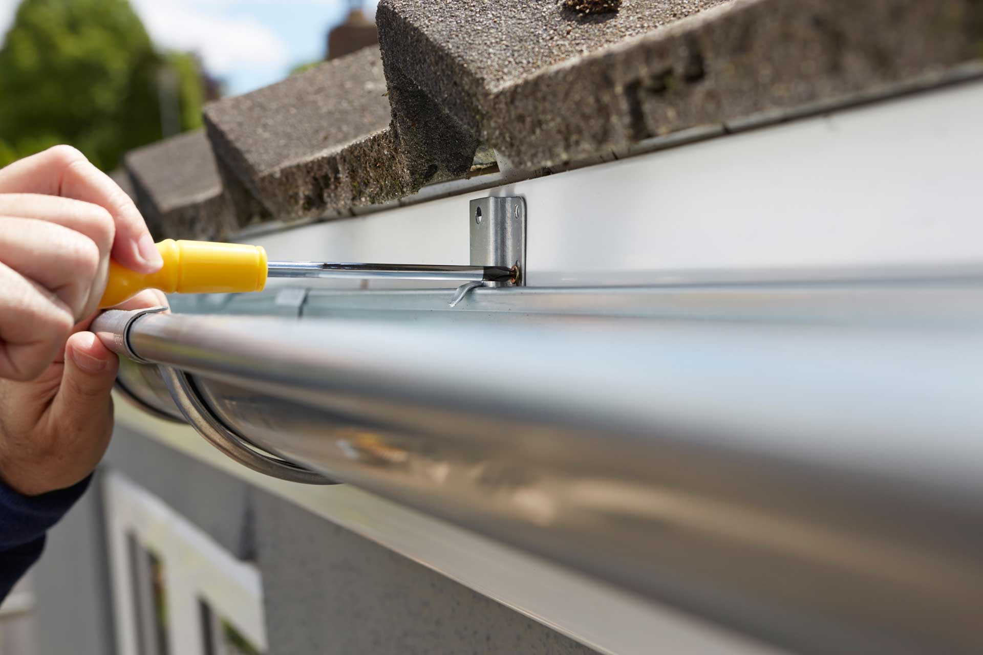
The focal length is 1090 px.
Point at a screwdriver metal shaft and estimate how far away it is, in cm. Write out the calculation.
Location: (386, 271)
Opposite edges: (266, 267), (514, 275)
Apparent span = √((514 - 266)² + (275 - 267)²) = 248 px
Real span ≈ 10.9 cm
Depth = focal length × real span / apparent span = 1090 × 10.9 / 248 = 47.9 cm
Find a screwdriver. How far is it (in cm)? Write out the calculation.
Location: (256, 271)
Opposite edges: (111, 271), (515, 271)
Apparent span = 515 - 111 = 404 px
Real span ≈ 15.8 cm
Depth = focal length × real span / apparent span = 1090 × 15.8 / 404 = 42.6 cm
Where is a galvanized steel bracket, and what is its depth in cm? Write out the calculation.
Location: (496, 240)
Opposite edges: (487, 286), (506, 195)
Apparent span = √((506 - 487)² + (286 - 195)²) = 93 px
Real span ≈ 4.2 cm
Depth = focal length × real span / apparent span = 1090 × 4.2 / 93 = 49.2 cm
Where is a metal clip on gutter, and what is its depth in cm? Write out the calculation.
Location: (194, 404)
Opposite edges: (95, 319), (335, 482)
Apparent span = √((335 - 95)² + (482 - 319)²) = 290 px
Real span ≈ 12.8 cm
Depth = focal length × real span / apparent span = 1090 × 12.8 / 290 = 48.1 cm
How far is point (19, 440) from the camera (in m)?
0.644
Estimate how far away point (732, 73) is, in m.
0.348
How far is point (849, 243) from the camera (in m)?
0.370
